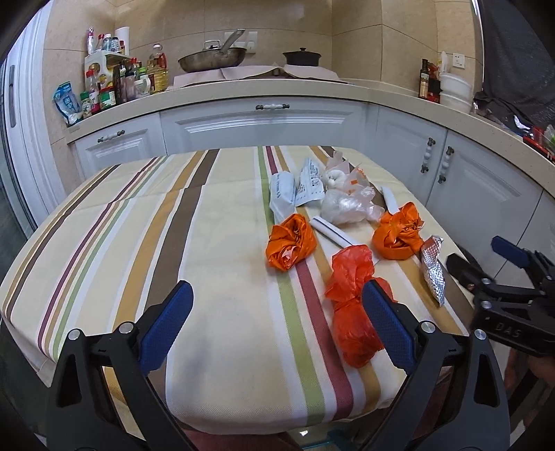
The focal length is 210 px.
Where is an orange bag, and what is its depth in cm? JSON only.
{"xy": [291, 243], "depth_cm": 19.2}
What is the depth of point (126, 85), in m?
0.52
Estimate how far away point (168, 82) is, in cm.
74.8
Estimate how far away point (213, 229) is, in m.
0.24
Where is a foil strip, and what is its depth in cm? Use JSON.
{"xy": [430, 266], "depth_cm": 17.4}
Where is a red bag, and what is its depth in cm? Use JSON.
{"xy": [353, 332], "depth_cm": 11.0}
